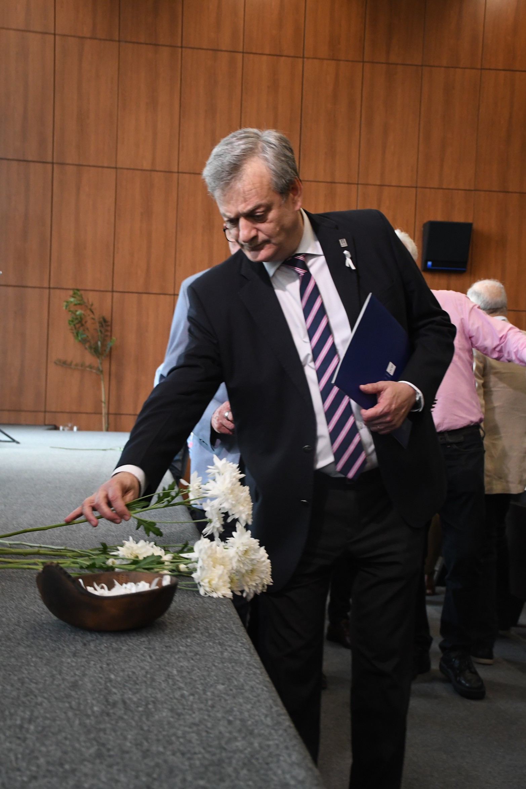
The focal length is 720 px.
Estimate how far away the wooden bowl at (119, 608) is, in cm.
95.2
